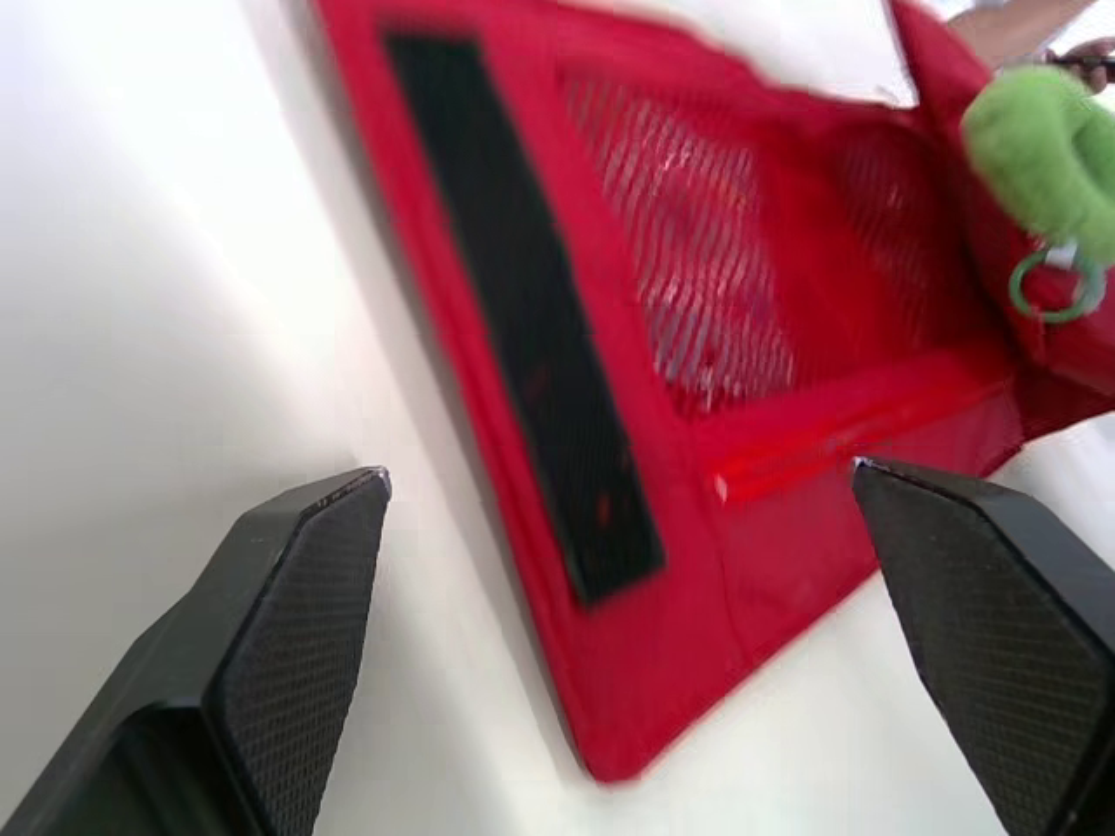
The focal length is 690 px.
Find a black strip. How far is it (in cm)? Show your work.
Location: (523, 347)
Endpoints: (436, 35), (626, 587)
Size in pixels = √((626 − 436)² + (587 − 35)²) = 584 px
Actual size ≈ 10.7 cm
Depth = focal length × actual size ÷ size in pixels = 690 × 10.7 ÷ 584 = 12.6 cm
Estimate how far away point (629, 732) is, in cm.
11.1
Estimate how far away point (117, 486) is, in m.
0.08
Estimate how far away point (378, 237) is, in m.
0.12
